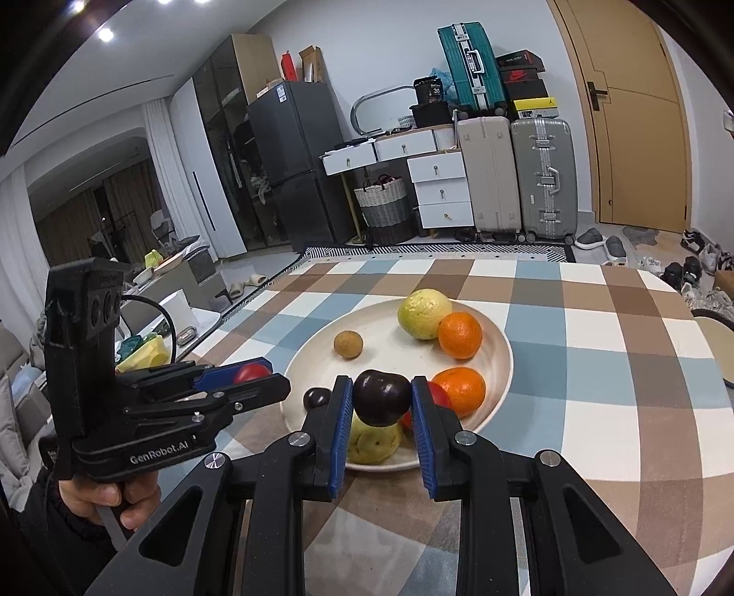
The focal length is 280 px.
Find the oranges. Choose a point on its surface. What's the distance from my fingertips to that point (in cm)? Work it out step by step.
Where the fingertips would meet: at (382, 394), depth ≈ 12.9 cm
Oranges: at (460, 335), depth ≈ 22.3 cm
Ahead = object depth - fingertip depth = 22.3 - 12.9 = 9.4 cm
Right of the fingertips ≈ 6.4 cm
Down from the fingertips ≈ -2.1 cm
Total distance = √(ahead² + right² + down²) = √(9.4² + 6.4² + (-2.1)²) = 11.6 cm
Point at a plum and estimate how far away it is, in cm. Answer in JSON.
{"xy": [382, 397], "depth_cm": 11.2}
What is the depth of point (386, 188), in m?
1.780
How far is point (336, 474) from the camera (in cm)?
6.9
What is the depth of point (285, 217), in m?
2.207
